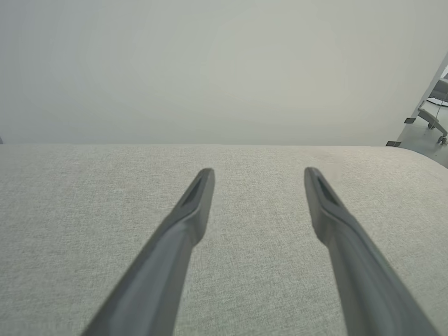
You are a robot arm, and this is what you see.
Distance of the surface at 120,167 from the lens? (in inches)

~12.7in

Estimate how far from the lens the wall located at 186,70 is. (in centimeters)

~53.3cm

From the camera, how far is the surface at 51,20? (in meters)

~0.453m

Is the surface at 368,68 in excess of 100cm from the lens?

nope

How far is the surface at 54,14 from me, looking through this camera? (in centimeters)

~44.6cm

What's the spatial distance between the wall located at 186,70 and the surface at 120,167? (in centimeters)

~31.3cm

